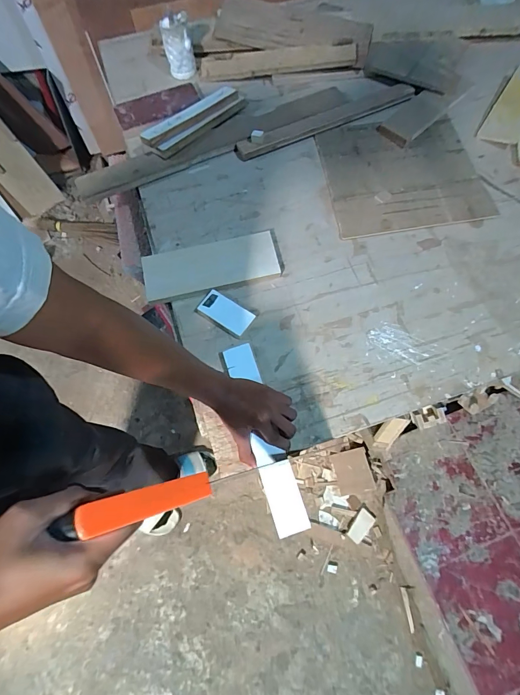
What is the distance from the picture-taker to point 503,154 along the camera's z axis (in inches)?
29.33

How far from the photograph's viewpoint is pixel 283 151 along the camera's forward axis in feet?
2.461

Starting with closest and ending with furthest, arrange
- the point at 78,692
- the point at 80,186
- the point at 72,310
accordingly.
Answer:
the point at 72,310
the point at 80,186
the point at 78,692

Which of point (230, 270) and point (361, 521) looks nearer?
point (230, 270)

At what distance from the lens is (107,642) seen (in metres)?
1.009

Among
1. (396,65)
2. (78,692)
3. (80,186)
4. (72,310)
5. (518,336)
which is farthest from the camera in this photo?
(78,692)

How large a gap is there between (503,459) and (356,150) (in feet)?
3.242

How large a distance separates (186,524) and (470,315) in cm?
101.4

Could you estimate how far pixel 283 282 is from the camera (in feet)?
2.142

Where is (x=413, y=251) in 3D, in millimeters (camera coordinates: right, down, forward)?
(294, -184, 671)

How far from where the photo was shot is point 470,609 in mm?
927

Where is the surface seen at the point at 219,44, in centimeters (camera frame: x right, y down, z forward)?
(-9.4, -71.4, 82.9)

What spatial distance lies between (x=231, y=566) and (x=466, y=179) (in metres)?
1.201

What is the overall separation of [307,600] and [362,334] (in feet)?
2.903

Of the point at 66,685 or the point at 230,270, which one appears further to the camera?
the point at 66,685

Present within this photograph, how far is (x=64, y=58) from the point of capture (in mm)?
1261

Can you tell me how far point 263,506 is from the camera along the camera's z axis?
1.161m

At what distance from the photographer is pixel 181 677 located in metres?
0.979

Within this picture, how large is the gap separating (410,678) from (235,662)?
487mm

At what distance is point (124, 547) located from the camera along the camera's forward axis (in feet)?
3.589

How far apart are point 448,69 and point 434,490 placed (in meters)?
1.095

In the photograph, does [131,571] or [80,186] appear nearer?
[80,186]

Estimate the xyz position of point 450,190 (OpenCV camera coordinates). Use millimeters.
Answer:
(385, -317, 706)
